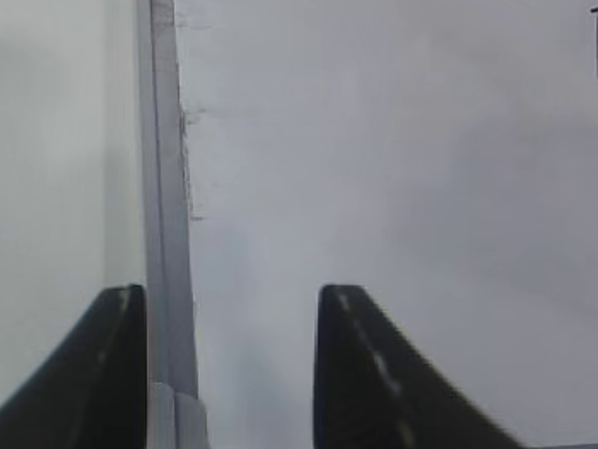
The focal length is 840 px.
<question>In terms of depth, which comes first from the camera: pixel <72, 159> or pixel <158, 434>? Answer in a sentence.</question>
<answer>Between pixel <72, 159> and pixel <158, 434>, the one that comes first in depth is pixel <158, 434>.</answer>
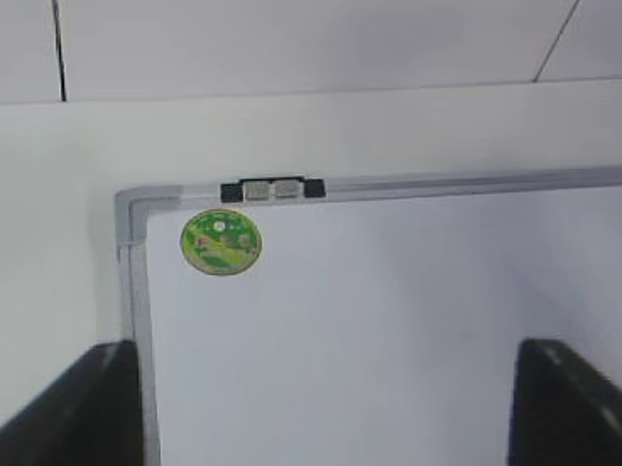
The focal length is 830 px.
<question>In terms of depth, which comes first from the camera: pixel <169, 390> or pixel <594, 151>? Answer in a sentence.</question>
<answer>Between pixel <169, 390> and pixel <594, 151>, the one that comes first in depth is pixel <169, 390>.</answer>
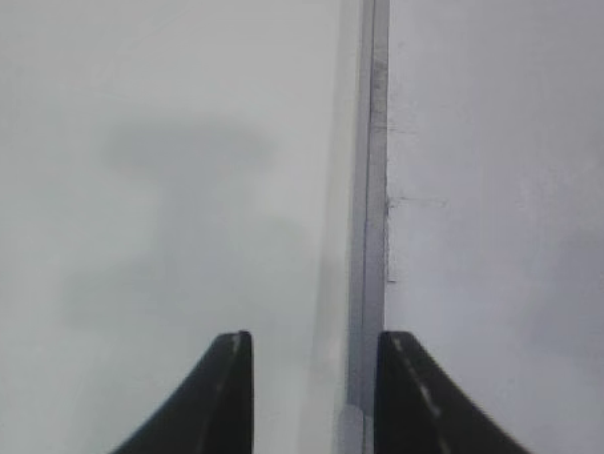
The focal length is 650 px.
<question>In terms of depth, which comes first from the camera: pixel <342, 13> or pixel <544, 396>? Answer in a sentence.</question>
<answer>Between pixel <342, 13> and pixel <544, 396>, the one that comes first in depth is pixel <544, 396>.</answer>
